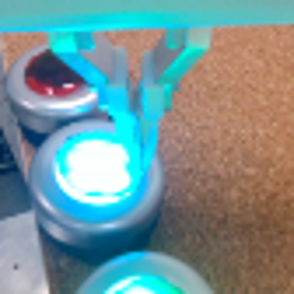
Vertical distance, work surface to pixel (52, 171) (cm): 4
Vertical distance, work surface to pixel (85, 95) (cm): 4
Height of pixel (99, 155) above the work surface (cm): 4
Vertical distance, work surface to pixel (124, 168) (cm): 4
